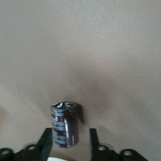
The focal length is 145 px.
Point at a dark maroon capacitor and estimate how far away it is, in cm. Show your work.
Location: (65, 124)
Opposite edges: (52, 124), (77, 124)
Size in the image = 77 - 52 = 25 px
Physical size: about 2.6 cm
Depth = focal length * physical size / size in the image = 145 * 2.6 / 25 = 15.1 cm
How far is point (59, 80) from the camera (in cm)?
17.1
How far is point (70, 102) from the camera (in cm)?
16.9
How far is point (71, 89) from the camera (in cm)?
16.9
